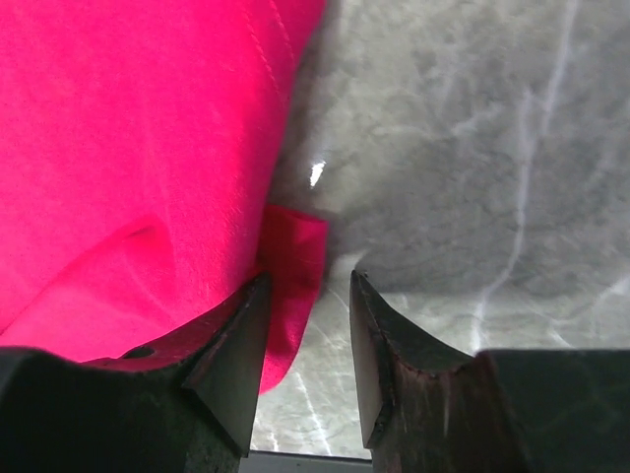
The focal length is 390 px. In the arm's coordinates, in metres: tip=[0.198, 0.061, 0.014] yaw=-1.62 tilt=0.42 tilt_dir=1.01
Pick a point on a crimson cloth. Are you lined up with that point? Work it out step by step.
Crimson cloth: at (145, 107)
Spot straight below the gripper: (309, 282)
Error right in the picture ~ -0.057 m
Error up in the picture ~ 0.061 m
Picture right, in the arm's axes = (cos(yaw), sin(yaw)) = (cos(-1.62), sin(-1.62)) = (-0.049, -0.999)
Picture up, in the arm's axes = (-sin(yaw), cos(yaw)) = (0.999, -0.049)
Move = error right * picture right + error up * picture up = -0.057 * (-0.049, -0.999) + 0.061 * (0.999, -0.049) = (0.064, 0.054) m
New position = tip + move = (0.198, 0.061) + (0.064, 0.054) = (0.262, 0.115) m
Length of the move = sqrt(0.064**2 + 0.054**2) = 0.084 m
Lined up (within 0.02 m)? 0.084 >= 0.02, so no
